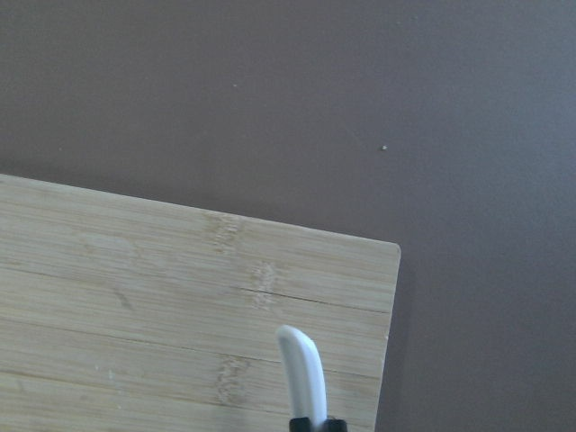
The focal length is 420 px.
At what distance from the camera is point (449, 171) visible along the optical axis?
228mm

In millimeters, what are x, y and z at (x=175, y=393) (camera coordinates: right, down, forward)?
(-52, 81, 192)

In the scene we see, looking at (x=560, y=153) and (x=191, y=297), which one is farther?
(x=560, y=153)

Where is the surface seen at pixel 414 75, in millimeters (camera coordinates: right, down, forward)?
(69, -79, 230)

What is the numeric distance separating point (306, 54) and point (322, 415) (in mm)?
177

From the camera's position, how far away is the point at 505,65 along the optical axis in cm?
23.5

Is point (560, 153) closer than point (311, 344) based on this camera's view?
No

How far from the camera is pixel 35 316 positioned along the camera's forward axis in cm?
19.0

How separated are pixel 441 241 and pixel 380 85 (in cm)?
9.1

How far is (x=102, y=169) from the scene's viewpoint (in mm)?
212

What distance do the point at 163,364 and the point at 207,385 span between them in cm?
2.2

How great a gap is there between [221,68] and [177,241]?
0.095 meters

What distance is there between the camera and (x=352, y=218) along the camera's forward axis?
0.724 ft

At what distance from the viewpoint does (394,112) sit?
0.747 ft

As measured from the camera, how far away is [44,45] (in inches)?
8.46

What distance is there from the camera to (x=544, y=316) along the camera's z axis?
0.226 m

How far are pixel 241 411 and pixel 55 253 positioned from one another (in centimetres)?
11.4

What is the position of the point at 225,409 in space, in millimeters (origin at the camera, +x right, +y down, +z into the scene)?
(-29, 89, 194)

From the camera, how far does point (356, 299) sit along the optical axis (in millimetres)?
203

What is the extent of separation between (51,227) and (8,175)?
3.2cm
